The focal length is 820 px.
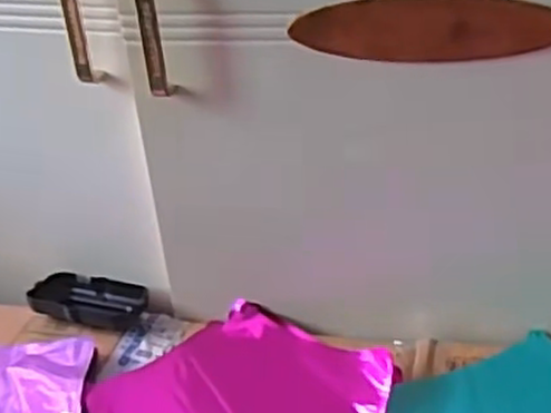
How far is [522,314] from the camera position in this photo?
2.359 feet

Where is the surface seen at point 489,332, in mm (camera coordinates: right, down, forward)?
(189, 111, 724)

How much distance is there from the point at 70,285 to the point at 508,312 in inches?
16.42

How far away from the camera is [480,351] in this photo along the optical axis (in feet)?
2.32

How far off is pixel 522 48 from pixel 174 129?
0.924 feet

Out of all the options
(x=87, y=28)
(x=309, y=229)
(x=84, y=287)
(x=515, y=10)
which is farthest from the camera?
(x=84, y=287)

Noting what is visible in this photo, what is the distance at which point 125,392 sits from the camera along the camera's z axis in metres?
0.69

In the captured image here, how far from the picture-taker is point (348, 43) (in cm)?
60.1

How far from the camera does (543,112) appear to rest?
0.70 m

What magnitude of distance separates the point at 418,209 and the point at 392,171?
0.04 metres

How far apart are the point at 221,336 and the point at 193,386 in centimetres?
6.8

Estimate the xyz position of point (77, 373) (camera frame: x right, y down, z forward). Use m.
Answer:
(-0.161, 0.136, 0.685)

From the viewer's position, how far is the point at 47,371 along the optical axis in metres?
0.70

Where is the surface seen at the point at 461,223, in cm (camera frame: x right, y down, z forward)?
(16.5, 1.5, 72.4)

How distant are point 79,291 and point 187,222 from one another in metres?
0.16

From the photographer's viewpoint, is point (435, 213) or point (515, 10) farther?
point (435, 213)

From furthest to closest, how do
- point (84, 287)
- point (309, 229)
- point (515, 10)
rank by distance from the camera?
point (84, 287), point (309, 229), point (515, 10)

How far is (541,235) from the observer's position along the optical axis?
714 millimetres

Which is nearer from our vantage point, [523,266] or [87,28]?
[87,28]

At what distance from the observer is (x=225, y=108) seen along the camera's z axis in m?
0.67

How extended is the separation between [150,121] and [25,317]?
25.3 cm

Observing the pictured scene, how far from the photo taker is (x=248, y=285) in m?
0.74

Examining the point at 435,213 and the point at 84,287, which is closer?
the point at 435,213
